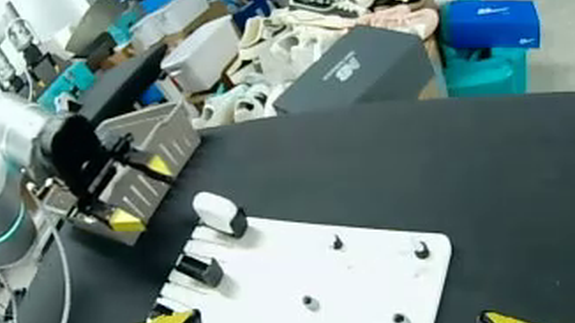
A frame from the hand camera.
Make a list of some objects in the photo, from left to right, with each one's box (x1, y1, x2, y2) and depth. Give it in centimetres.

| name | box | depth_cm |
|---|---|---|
| black plastic part | [175, 254, 224, 288] | 33.2 |
| white plastic part | [192, 192, 240, 237] | 35.9 |
| white shoe | [233, 85, 270, 124] | 98.0 |
| cardboard box | [275, 26, 441, 115] | 78.5 |

